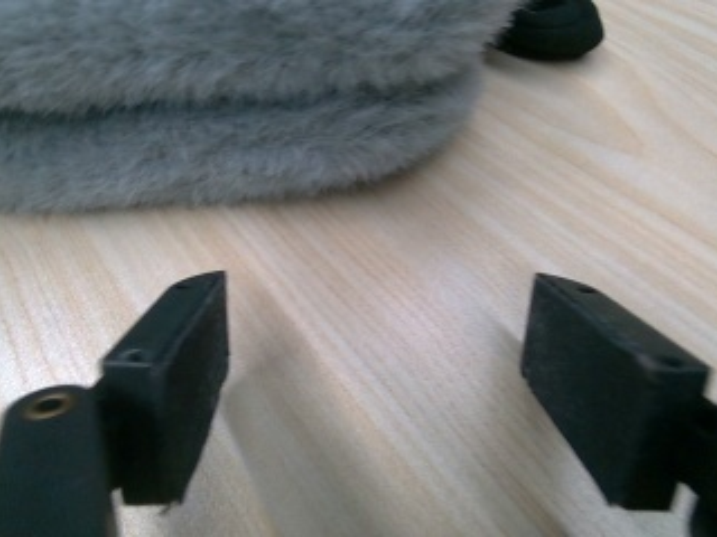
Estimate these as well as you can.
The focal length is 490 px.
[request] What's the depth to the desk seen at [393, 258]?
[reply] approximately 122 millimetres
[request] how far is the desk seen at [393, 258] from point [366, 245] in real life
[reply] approximately 8 millimetres
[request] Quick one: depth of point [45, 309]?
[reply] approximately 115 millimetres
